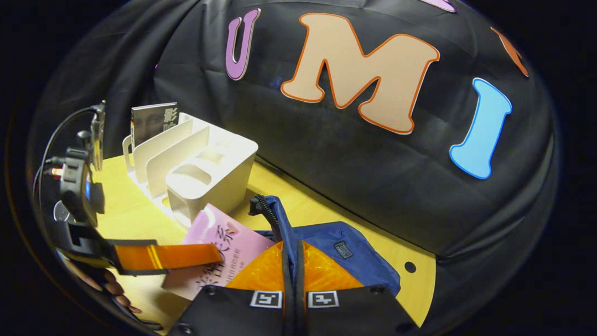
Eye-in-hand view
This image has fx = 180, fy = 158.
Distance from camera: which is greater, the point at x=347, y=182 or the point at x=292, y=63? Answer: point at x=347, y=182
Depth reading at the point at x=243, y=213, in metres? Number only. Answer: 0.453
Give the 3D distance separating the point at x=223, y=40 and the point at x=415, y=150. Give it in metres. Number only. Answer: 0.737
Does the point at x=223, y=40 lie beyond 0.18 m of the camera? Reply YES or NO. Answer: YES
Under 1 m from the camera, the point at x=349, y=162? Reply YES or NO. Answer: YES
Please report the distance between the lens and the point at x=415, y=150. Give it in metres. Number only. Answer: 0.399
the depth at the point at x=177, y=106, in metres? Number only. Answer: 0.382
